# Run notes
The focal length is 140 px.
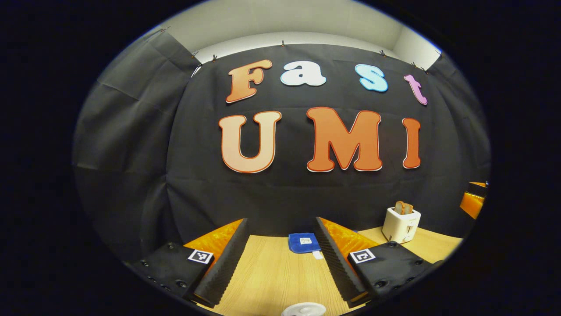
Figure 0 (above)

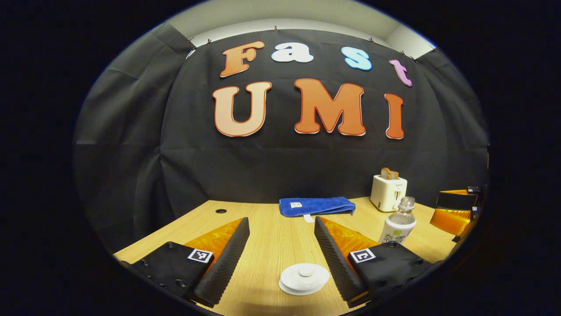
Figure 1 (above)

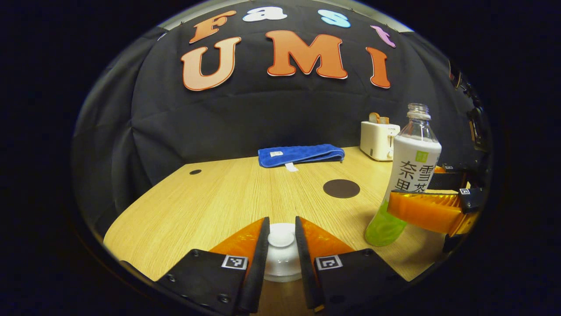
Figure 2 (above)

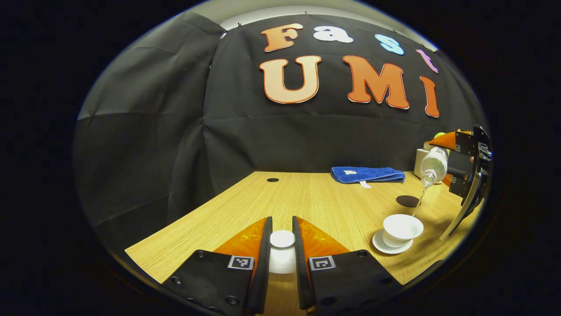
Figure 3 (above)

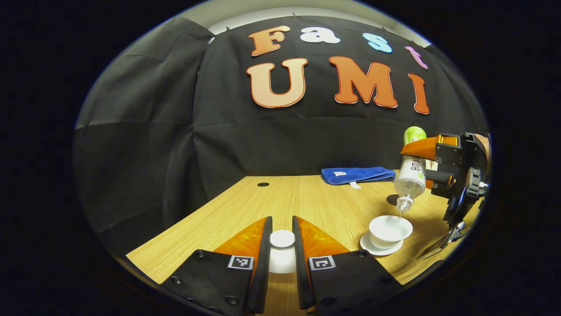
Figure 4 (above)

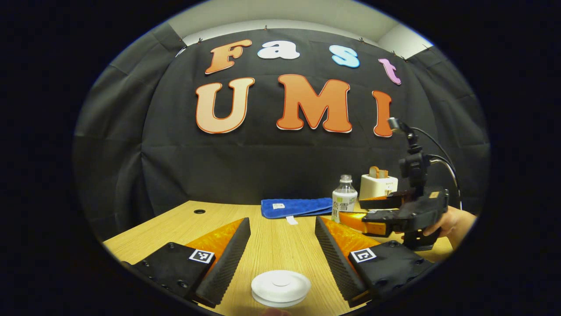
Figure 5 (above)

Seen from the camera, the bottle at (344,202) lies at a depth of 12in.
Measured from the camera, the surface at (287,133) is 24in away.
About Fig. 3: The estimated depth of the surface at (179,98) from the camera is 18in.
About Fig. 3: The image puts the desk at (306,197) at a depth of 17in.
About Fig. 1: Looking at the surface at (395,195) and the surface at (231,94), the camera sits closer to the surface at (395,195).
